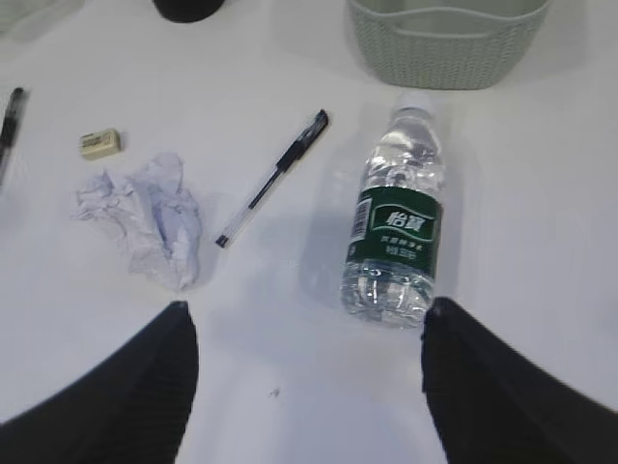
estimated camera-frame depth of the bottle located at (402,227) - 30.6 cm.
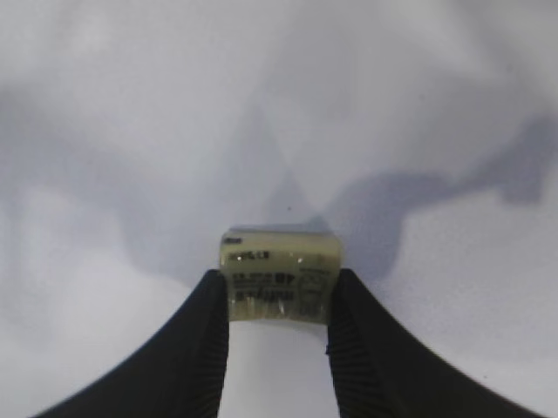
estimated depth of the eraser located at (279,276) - 11.2 cm.
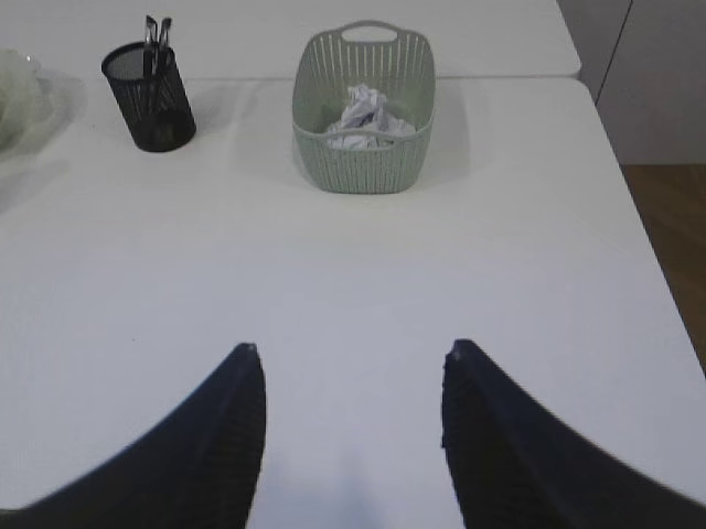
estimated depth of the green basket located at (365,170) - 57.5 cm.
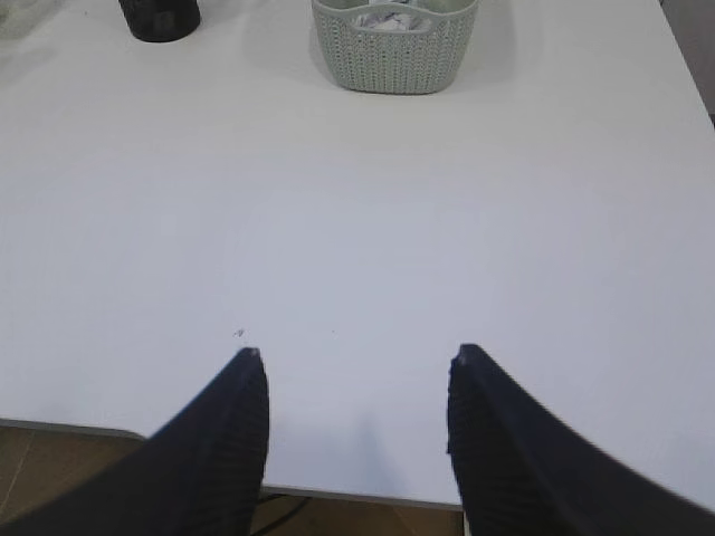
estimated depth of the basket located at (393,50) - 48.6 cm.
